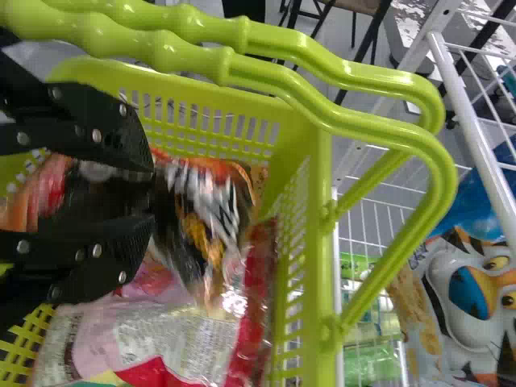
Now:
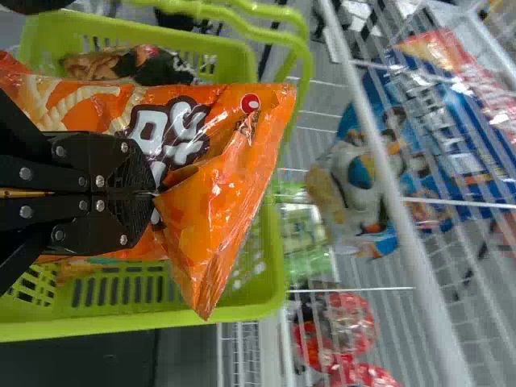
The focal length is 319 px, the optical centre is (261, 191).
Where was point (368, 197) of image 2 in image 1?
[480, 332]
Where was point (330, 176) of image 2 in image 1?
[420, 283]
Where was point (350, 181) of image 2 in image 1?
[452, 299]
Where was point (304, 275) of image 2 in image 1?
[365, 379]
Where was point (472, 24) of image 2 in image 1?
out of view
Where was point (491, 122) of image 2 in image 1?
out of view
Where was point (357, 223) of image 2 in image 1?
[460, 363]
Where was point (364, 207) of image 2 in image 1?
[473, 344]
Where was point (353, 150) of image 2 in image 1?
[458, 256]
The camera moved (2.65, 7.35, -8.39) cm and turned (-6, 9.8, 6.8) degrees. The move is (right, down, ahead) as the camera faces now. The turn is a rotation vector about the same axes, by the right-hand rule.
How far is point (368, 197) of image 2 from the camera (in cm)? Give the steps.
In image 1: (480, 332)
Lens distortion: small
With the camera's turn undone = (480, 332) rotated by (6, -9.8, -6.8) degrees = (413, 262)
Disparity in y = 262 - 197 = 65 px
Pixels from centre = 262 - 191 = 71 px
Depth = (focal length * move down - pixels from centre * move ahead) / disparity = (319 * 7.35 - 71 * (-8.39)) / 65 = (2344.65 - (-595.69)) / 65 = 2940.34 / 65 = 45.2 cm
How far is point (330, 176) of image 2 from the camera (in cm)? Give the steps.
In image 1: (420, 283)
Lens distortion: small
With the camera's turn undone = (420, 283) rotated by (6, -9.8, -6.8) degrees = (361, 228)
Disparity in y = 228 - 176 = 52 px
Pixels from centre = 228 - 191 = 37 px
Depth = (focal length * move down - pixels from centre * move ahead) / disparity = (319 * 7.35 - 37 * (-8.39)) / 52 = (2344.65 - (-310.43)) / 52 = 2655.08 / 52 = 51.1 cm
